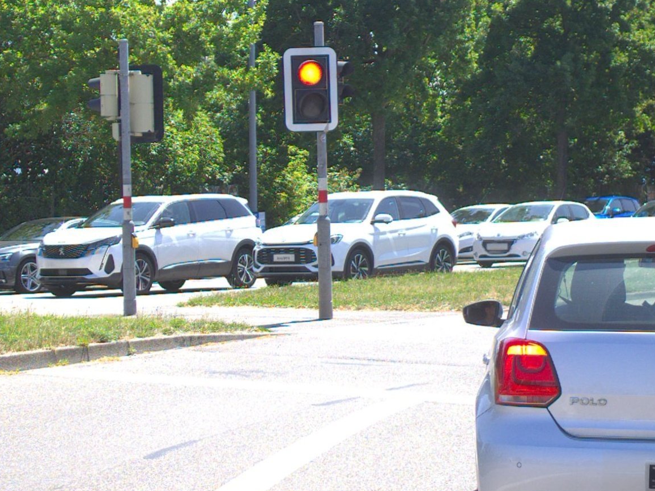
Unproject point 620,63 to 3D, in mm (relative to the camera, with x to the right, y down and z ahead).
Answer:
(8649, -5343, 57556)

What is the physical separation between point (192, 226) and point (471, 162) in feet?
107

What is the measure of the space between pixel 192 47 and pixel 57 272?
1194 cm

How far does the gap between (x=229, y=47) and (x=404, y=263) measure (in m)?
10.8

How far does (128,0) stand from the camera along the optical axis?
39883 mm

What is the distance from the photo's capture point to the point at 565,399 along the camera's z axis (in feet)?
23.5

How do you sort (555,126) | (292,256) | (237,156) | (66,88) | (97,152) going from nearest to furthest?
1. (292,256)
2. (66,88)
3. (97,152)
4. (237,156)
5. (555,126)

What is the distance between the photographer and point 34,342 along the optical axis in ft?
56.8

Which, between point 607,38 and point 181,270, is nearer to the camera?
point 181,270

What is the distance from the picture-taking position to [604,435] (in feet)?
23.1

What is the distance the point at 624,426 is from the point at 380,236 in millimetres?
24869

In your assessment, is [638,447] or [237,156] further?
[237,156]

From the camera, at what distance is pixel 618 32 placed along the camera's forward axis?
2209 inches

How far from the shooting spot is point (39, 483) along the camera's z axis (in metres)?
10.5

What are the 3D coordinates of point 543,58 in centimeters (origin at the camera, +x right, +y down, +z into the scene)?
(626, -540, 5649)

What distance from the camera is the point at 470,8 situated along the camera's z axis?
158 ft

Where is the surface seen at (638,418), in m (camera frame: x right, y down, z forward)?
(1.12, 0.62, 6.99)

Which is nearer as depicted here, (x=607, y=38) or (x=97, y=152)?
(x=97, y=152)

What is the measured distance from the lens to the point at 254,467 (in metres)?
11.1

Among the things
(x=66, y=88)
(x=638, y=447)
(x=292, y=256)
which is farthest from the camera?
(x=66, y=88)

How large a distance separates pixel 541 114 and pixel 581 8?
7.13 meters

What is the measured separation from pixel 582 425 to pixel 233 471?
4286 mm

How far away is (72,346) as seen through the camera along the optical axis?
17.6 meters
